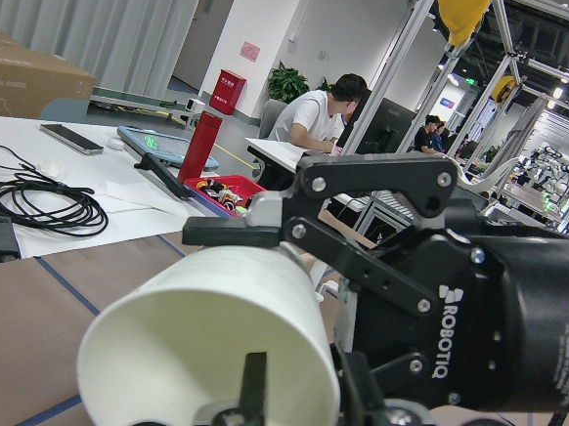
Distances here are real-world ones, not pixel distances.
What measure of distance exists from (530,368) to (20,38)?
4.02 metres

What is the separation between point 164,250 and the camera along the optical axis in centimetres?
80.8

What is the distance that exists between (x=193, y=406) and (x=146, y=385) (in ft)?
0.07

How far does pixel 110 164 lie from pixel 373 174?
3.873 feet

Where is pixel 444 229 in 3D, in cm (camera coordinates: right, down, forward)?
(6.6, 0.7, 18.7)

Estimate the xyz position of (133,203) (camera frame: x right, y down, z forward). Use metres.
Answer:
(-0.363, -0.022, 1.086)

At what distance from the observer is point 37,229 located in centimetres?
82.9

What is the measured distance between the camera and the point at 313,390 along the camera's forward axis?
0.16 m

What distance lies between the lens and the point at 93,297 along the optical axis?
2.020ft

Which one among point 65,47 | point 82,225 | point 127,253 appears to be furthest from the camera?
point 65,47

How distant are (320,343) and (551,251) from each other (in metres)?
0.11

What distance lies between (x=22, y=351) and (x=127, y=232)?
19.23 inches

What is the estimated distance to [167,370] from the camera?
0.17 m

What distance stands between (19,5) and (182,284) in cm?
391.6

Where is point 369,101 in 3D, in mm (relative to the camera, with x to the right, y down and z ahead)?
(242, -320, 1304)

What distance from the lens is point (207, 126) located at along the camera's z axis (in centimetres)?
127.1

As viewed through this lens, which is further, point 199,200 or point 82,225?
point 199,200

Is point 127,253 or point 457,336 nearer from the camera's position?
point 457,336

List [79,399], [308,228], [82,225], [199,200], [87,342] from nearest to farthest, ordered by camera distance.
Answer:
[87,342] < [308,228] < [79,399] < [82,225] < [199,200]

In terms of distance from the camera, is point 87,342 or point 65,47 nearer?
point 87,342

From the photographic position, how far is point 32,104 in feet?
9.10

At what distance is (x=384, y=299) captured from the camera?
17.7 cm

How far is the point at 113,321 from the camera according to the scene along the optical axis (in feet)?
0.51
